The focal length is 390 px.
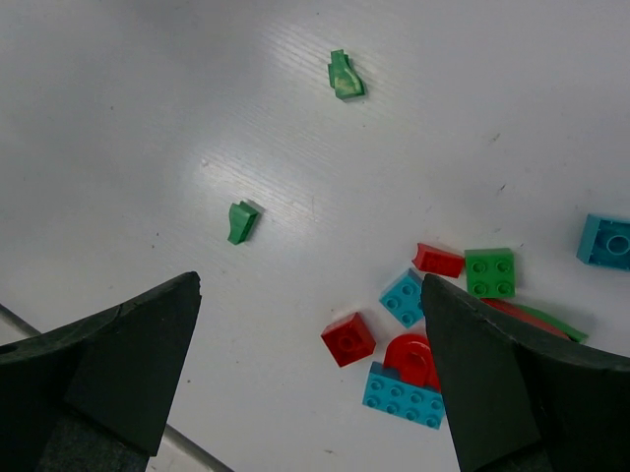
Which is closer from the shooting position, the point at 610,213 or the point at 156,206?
the point at 610,213

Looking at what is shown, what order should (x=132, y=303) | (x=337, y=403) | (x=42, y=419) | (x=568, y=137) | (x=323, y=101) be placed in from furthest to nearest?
(x=337, y=403) > (x=323, y=101) > (x=568, y=137) > (x=132, y=303) > (x=42, y=419)

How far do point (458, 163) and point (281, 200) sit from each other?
0.467ft

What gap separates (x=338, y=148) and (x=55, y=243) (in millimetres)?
325

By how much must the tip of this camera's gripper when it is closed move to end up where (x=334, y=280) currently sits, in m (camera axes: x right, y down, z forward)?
(0.015, 0.021, 0.176)

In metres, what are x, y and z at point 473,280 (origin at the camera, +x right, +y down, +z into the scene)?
(0.108, 0.033, 0.275)

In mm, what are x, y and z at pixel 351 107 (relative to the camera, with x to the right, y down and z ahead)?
(22, -96, 293)

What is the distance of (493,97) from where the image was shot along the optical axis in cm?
26.4

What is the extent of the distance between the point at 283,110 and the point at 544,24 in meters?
0.189

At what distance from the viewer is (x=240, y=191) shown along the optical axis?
1.095ft

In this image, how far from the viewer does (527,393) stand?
71 mm

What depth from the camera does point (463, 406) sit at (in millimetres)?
105

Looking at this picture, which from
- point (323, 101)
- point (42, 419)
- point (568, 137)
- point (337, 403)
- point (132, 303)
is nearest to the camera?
point (42, 419)

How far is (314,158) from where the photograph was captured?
309 millimetres

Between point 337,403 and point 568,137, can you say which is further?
point 337,403

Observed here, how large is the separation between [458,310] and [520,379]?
0.115 feet

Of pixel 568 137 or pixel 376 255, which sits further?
pixel 376 255

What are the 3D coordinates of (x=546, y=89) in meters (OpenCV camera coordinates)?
(0.149, -0.096, 0.255)

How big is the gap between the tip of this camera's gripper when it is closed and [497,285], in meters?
0.174

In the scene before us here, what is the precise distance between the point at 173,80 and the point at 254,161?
0.102m

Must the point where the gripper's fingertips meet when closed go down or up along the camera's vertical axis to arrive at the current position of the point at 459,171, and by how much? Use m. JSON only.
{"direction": "up", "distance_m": 0.064}

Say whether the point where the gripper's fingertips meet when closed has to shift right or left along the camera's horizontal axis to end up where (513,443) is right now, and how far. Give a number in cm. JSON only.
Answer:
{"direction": "right", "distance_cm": 4.4}

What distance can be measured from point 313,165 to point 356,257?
82 mm

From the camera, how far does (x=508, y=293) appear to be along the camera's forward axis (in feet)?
0.871

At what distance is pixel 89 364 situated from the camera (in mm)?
81

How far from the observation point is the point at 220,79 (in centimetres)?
31.9

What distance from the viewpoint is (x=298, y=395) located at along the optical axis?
35.8cm
